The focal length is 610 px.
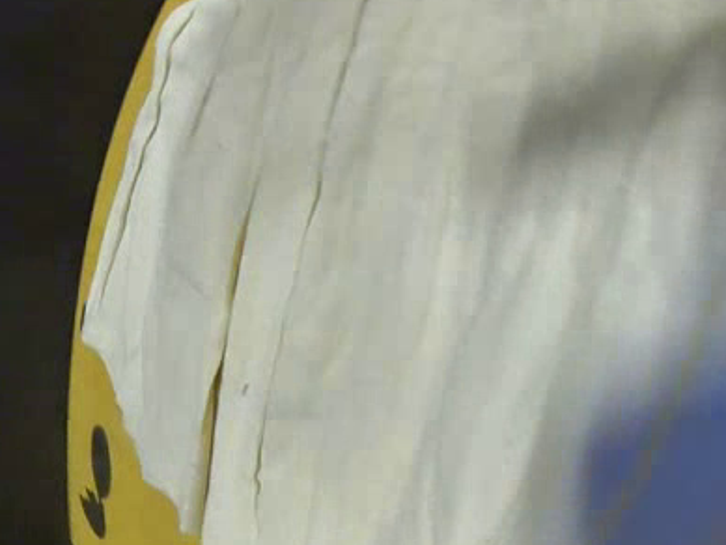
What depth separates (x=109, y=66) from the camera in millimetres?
470

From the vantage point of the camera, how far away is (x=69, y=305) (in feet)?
1.580

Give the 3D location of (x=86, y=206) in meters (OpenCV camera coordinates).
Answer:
(-0.240, -0.078, 0.484)

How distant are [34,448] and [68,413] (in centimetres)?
4.8

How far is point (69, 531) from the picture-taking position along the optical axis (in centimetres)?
46.9

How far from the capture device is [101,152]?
48.7 cm

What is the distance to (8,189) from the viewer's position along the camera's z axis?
416 mm

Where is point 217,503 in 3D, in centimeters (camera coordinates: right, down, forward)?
(-5.7, 9.5, 20.4)

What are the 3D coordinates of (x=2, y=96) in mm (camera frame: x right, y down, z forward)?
(-284, -178, 395)

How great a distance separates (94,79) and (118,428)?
337 millimetres

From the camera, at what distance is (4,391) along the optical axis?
425 millimetres

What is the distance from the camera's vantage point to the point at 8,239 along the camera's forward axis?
422mm

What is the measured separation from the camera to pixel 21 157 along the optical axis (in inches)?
16.59

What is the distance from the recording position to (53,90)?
431 mm
